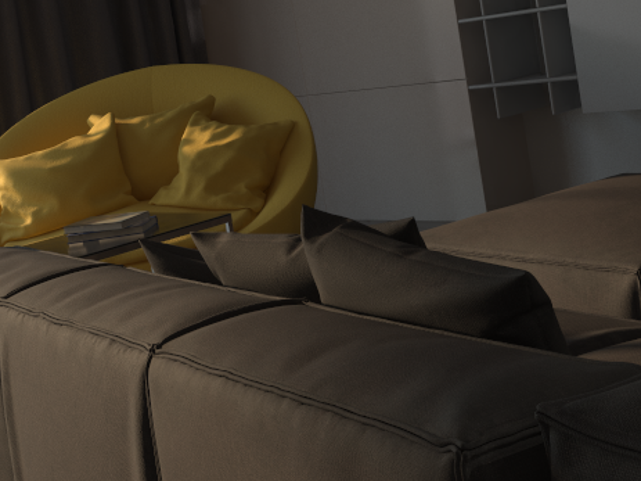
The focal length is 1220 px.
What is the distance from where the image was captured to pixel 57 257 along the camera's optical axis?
2663mm

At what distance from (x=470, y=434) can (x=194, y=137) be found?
12.8ft

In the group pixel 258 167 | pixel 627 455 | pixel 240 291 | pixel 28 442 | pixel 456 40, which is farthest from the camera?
pixel 456 40

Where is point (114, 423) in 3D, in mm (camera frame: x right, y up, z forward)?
(-308, -270, 1857)

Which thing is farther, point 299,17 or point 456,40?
point 299,17

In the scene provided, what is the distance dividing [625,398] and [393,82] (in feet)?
16.8

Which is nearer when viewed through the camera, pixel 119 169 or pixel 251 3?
pixel 119 169

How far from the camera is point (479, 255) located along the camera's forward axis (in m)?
3.39

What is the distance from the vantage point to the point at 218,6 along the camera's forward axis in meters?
7.25

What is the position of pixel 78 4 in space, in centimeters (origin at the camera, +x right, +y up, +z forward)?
(-137, 133, 681)

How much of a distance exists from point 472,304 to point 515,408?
0.33 meters

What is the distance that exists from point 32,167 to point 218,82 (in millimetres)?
893

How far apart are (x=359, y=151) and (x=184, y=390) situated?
16.0ft

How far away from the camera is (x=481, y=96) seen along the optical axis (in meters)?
5.86

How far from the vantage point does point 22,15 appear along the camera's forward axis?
6.61 metres

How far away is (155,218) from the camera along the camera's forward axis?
3.68m

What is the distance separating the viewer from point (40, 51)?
6.64 metres

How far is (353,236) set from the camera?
1774mm

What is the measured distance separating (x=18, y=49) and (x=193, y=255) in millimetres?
4451

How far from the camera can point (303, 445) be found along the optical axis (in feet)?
4.52

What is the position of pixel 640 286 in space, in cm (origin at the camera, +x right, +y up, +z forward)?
(76, -11, 290)

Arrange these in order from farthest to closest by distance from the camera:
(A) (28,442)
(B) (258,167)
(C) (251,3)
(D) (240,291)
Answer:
(C) (251,3), (B) (258,167), (A) (28,442), (D) (240,291)

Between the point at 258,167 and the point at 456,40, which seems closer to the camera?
the point at 258,167
